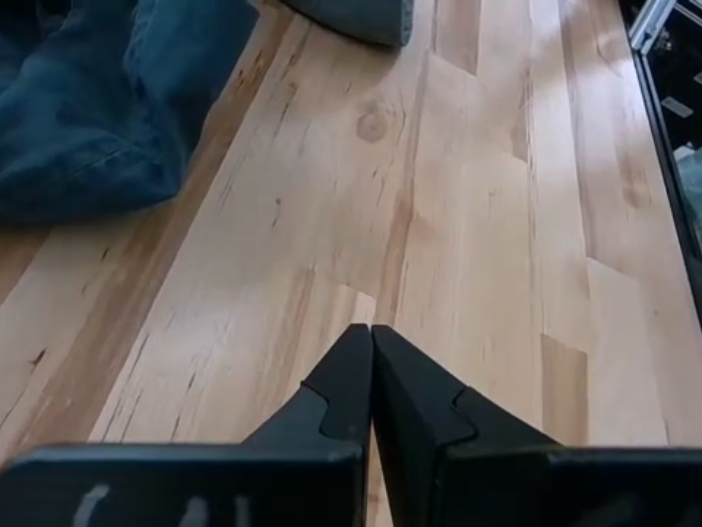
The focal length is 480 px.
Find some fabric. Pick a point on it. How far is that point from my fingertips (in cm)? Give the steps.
Where the fingertips would meet: pixel (376, 351), depth ~ 11.0 cm
Fabric: pixel (31, 129), depth ~ 15.0 cm
Ahead = object depth - fingertip depth = 15.0 - 11.0 = 4.0 cm
Right of the fingertips ~ -10.6 cm
Down from the fingertips ~ -6.3 cm
Distance = sqrt(ahead**2 + right**2 + down**2) = sqrt(4.0**2 + (-10.6)**2 + (-6.3)**2) = 13.0 cm
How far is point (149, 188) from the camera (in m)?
0.170
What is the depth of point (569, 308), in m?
0.273
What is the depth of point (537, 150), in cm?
33.7
